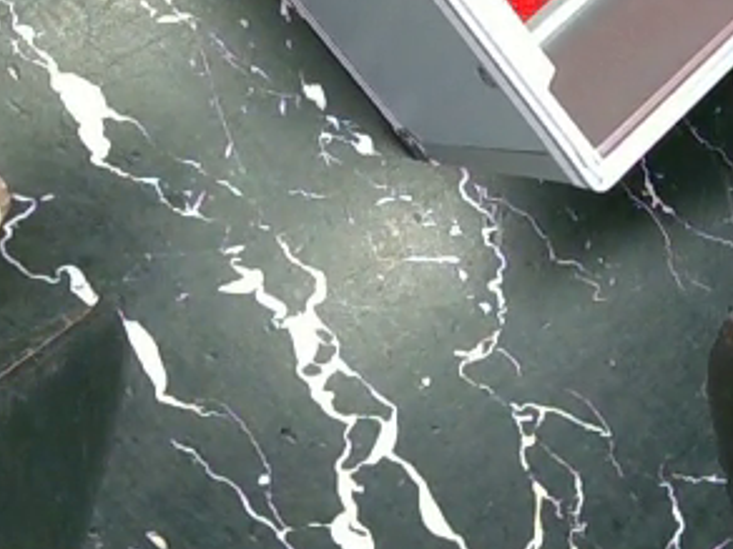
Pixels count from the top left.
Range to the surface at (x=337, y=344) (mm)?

Maybe 322mm.

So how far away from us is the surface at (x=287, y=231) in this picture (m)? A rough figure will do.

The depth is 0.31m.

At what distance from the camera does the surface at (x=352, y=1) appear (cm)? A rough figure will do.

Roughly 25cm.

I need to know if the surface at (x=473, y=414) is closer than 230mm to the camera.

No.

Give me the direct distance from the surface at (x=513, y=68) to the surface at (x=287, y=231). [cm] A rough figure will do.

Approximately 13cm.

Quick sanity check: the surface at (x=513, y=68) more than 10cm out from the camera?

Yes.

